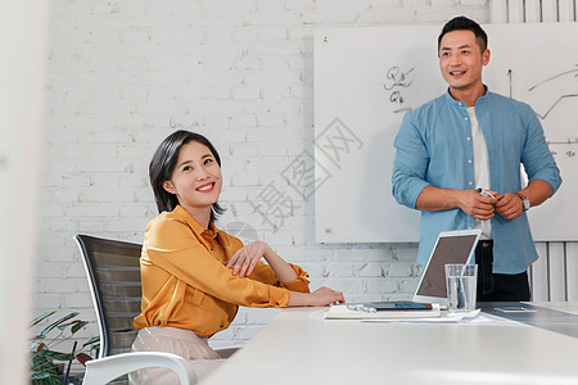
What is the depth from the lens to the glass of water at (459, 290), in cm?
141.5
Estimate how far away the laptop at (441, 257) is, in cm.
171.4
